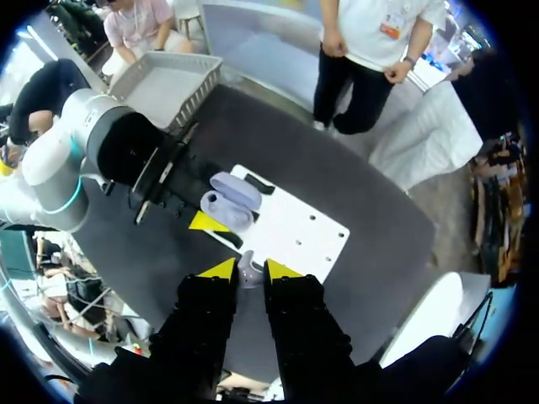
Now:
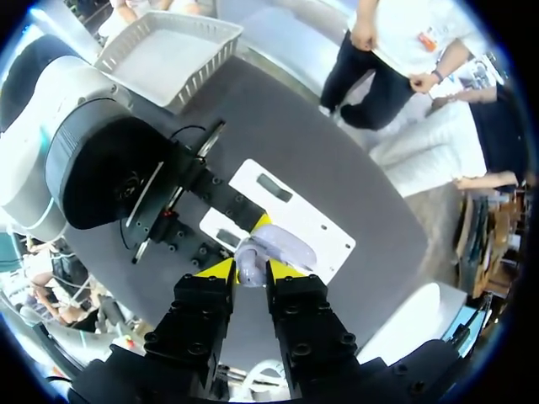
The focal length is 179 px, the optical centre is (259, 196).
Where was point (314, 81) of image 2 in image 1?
[305, 99]
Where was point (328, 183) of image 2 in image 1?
[312, 177]
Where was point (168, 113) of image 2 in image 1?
[169, 135]
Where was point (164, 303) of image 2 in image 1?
[169, 305]
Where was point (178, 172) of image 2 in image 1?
[166, 151]
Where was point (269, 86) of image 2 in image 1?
[250, 103]
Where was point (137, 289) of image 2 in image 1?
[146, 292]
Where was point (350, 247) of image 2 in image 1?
[344, 235]
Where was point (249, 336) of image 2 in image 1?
[254, 337]
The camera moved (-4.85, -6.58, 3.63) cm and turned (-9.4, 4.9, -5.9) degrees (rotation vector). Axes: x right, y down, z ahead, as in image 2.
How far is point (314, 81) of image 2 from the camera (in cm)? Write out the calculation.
Same point in image 1: (305, 99)
Lens distortion: too large to triangulate
Depth ≈ 102.0 cm
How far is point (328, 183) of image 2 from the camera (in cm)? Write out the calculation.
Same point in image 1: (312, 177)
Lens distortion: small
Corrected for the turn = (312, 177) rotated by (9.4, -4.9, 5.9) degrees = (300, 152)
Shift in y = 152 - 183 = -31 px
Pixels from centre = 152 - 196 = -44 px
Depth = (focal length * move down - pixels from centre * move ahead) / shift = (179 * (-6.58) - (-44) * 3.63) / (-31) = (-1177.82 - (-159.72)) / (-31) = -1018.1 / (-31) = 32.8 cm
